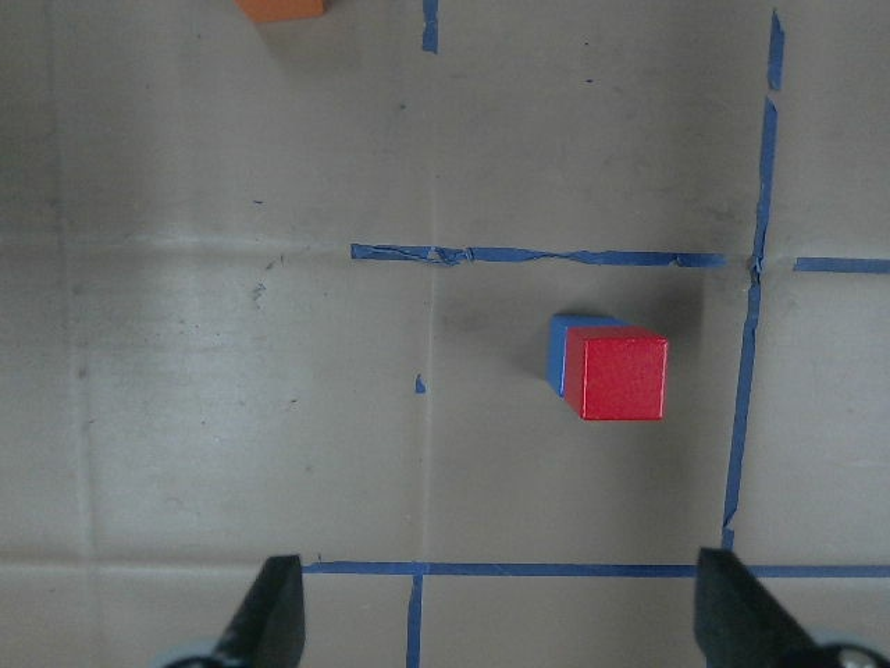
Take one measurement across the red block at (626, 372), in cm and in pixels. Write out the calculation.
Real size ≈ 6.0 cm
Edges: (565, 372), (665, 372)
Size in the image = 665 - 565 = 100 px
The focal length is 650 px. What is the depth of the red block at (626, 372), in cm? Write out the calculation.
Depth = focal length × real size / size in the image = 650 × 6.0 / 100 = 39.0 cm
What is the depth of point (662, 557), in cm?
49.7
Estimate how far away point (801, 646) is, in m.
0.110
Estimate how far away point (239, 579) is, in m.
0.490
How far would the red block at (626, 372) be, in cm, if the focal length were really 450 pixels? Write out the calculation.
Depth = focal length × real size / size in the image = 450 × 6.0 / 100 = 27.0 cm
